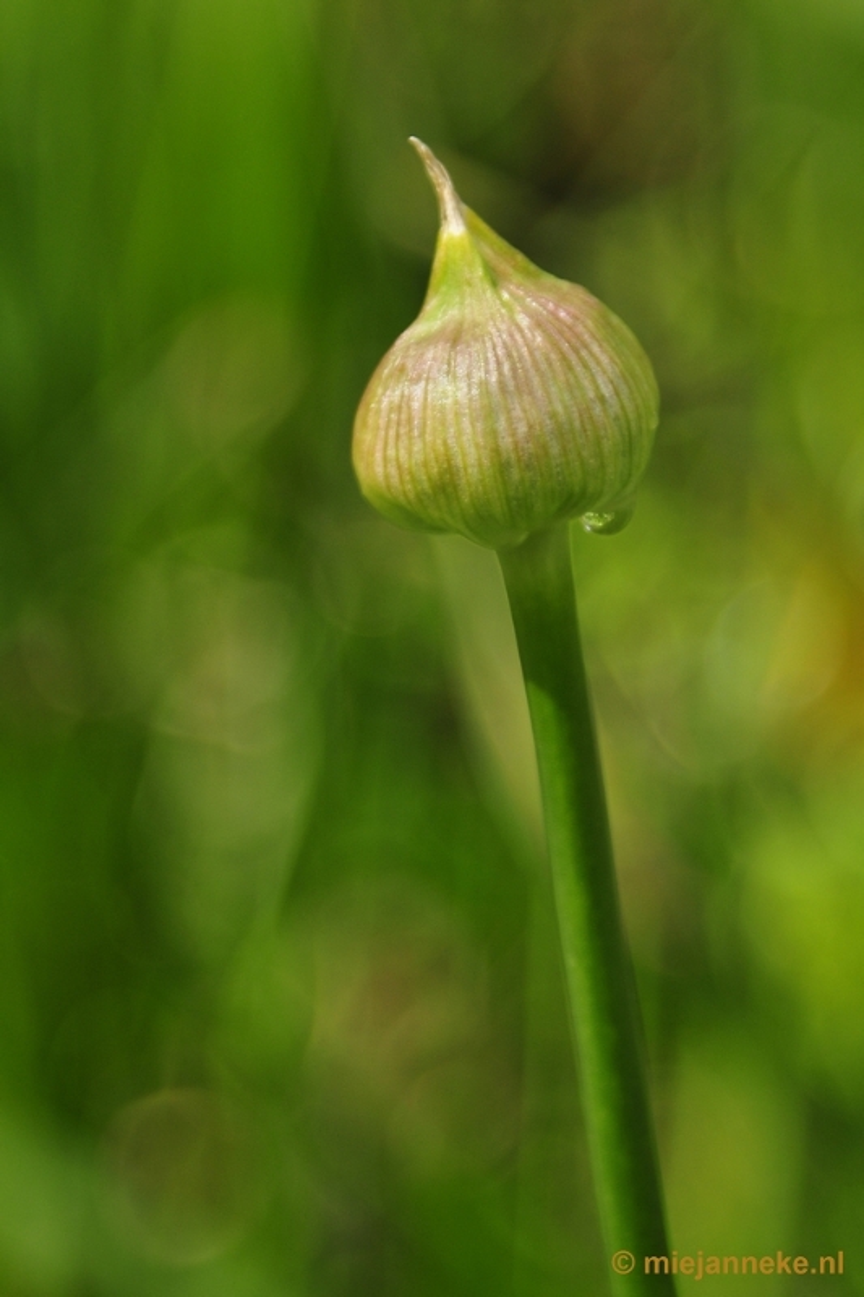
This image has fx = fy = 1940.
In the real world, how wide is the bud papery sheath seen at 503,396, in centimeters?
2.3 centimeters

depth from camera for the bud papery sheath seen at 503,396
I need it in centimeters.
14.8 centimeters

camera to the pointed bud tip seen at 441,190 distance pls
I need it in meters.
0.161 meters

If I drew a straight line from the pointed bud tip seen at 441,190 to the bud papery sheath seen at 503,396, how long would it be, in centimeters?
2.4 centimeters

